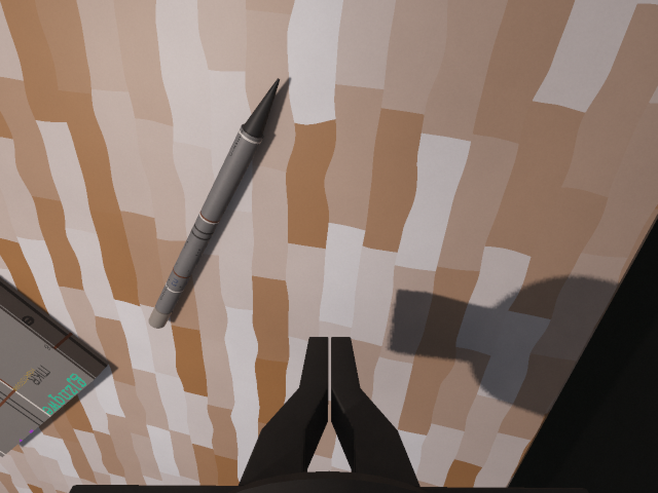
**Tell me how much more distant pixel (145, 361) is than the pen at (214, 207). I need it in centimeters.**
7.0 centimetres.

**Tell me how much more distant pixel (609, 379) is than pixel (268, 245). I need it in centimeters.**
54.2 centimetres.

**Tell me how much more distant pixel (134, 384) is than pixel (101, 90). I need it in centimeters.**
8.9 centimetres.

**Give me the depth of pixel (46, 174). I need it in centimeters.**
17.2 centimetres.

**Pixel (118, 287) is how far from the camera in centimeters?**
19.8 centimetres.

